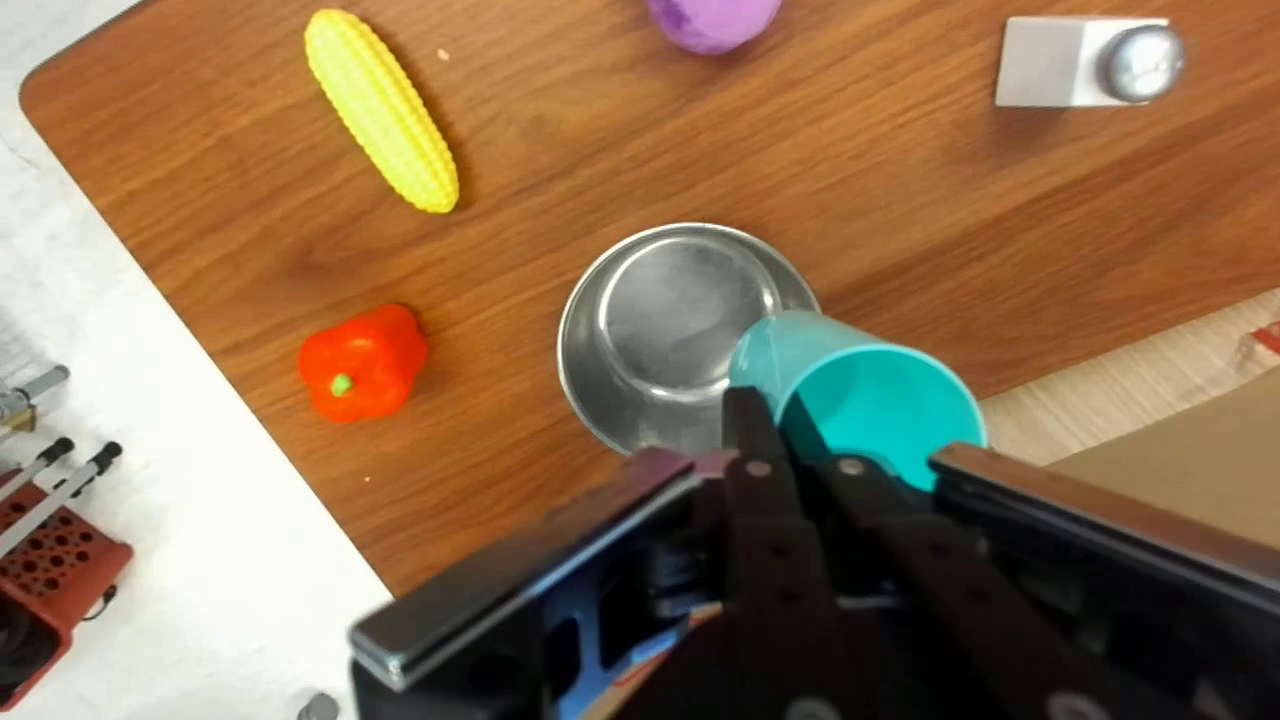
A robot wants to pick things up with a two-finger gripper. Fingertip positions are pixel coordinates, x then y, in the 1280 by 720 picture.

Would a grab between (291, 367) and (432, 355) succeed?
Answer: Yes

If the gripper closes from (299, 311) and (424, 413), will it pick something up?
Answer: Yes

